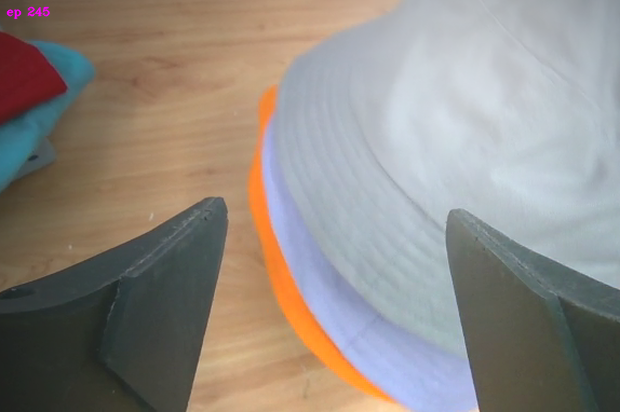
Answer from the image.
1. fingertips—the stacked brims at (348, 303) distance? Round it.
Approximately 11 centimetres.
